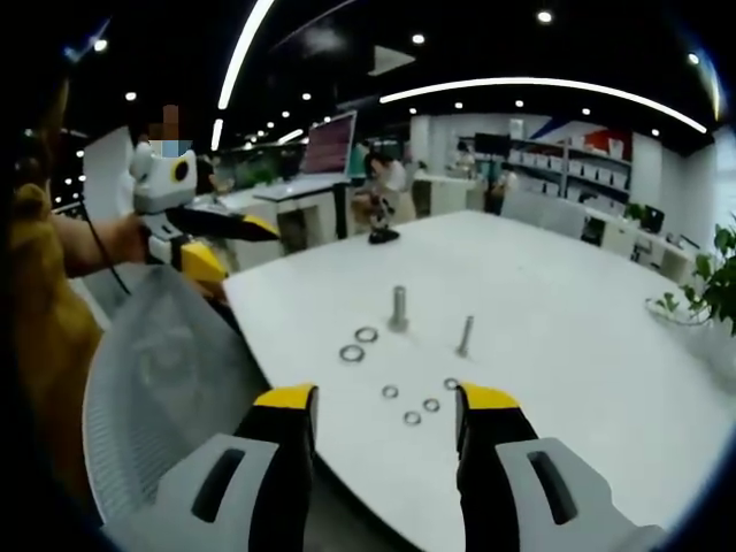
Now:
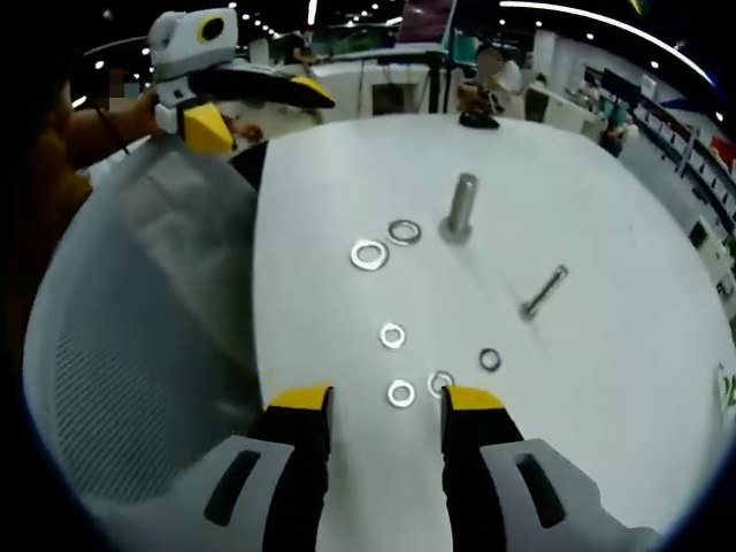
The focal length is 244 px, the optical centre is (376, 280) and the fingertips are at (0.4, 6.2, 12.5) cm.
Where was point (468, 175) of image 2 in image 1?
[399, 287]
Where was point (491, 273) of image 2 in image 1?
[430, 340]
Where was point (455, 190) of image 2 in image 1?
[394, 300]
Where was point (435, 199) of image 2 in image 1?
[376, 307]
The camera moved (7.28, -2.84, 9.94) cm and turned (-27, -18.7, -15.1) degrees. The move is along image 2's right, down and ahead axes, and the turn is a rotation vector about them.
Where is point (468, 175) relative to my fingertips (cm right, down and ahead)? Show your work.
Match in image 1: (399, 287)
Lens distortion: too large to triangulate
Depth ≈ 18.1 cm
Right of the camera ≈ 7.7 cm
Down from the camera ≈ -8.8 cm
From the fingertips = (right, down, depth) - fingertips = (7.7, -8.8, 18.1) - (0.4, 6.2, 12.5) = (7.3, -15.0, 5.6) cm
Is that point where the fingertips would close? no
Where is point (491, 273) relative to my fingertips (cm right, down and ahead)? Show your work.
Match in image 1: (430, 340)
Lens distortion: too large to triangulate
Depth ≈ 20.2 cm
Right of the camera ≈ 10.3 cm
Down from the camera ≈ -0.6 cm
From the fingertips = (right, down, depth) - fingertips = (10.3, -0.6, 20.2) - (0.4, 6.2, 12.5) = (9.9, -6.8, 7.7) cm
Is that point where the fingertips would close? no
